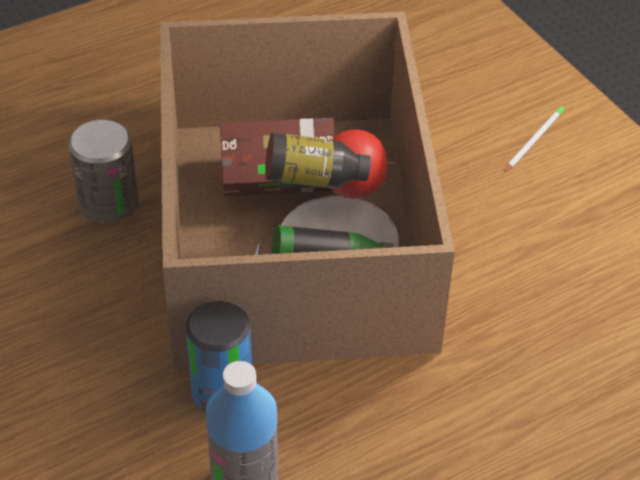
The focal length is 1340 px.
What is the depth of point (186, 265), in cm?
136.9
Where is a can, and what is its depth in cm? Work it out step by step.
Location: (104, 171)
Opposite edges: (96, 120), (113, 222)
Span in pixels = sqrt((113 - 96)^2 + (222 - 120)^2) = 103 px
Physical span: about 12.5 cm
Depth = focal length * physical span / span in pixels = 1340 * 12.5 / 103 = 162.6 cm
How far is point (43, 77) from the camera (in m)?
1.82
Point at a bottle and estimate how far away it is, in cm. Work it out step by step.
Location: (313, 161)
Opposite edges: (266, 155), (370, 168)
Span in pixels = sqrt((370 - 266)^2 + (168 - 155)^2) = 105 px
Physical span: about 11.7 cm
Depth = focal length * physical span / span in pixels = 1340 * 11.7 / 105 = 149.3 cm
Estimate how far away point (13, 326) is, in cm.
152.9
